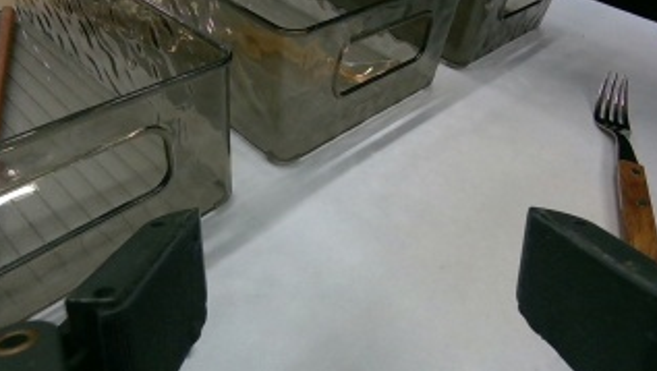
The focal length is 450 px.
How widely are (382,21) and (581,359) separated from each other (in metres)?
0.19

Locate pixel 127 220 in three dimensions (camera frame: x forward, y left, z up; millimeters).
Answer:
(174, 78, -14)

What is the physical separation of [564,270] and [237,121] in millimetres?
201

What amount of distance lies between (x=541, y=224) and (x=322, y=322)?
112mm

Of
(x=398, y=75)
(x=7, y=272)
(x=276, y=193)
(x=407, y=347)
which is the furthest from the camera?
(x=398, y=75)

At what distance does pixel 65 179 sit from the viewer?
0.22 metres

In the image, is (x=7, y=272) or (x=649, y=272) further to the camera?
(x=7, y=272)

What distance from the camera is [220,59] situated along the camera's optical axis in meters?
0.17

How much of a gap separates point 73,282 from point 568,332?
0.17 meters

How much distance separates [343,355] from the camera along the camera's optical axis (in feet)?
0.56

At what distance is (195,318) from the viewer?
9.2 centimetres

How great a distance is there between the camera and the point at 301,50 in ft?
0.66

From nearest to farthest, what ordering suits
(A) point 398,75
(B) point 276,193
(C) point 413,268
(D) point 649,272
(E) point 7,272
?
(D) point 649,272
(E) point 7,272
(C) point 413,268
(B) point 276,193
(A) point 398,75

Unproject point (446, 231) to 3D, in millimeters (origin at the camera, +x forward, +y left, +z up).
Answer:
(225, -59, -23)

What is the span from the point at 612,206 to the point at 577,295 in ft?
0.69

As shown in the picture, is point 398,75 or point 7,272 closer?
point 7,272

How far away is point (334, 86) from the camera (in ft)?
0.77

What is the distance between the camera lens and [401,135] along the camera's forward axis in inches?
11.02

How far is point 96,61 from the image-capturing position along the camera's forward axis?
0.874 feet

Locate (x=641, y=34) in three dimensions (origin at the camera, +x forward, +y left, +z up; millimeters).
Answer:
(452, -312, 151)

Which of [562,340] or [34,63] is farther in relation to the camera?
[34,63]

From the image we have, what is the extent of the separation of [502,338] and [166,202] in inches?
5.91

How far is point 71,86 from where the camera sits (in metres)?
0.27
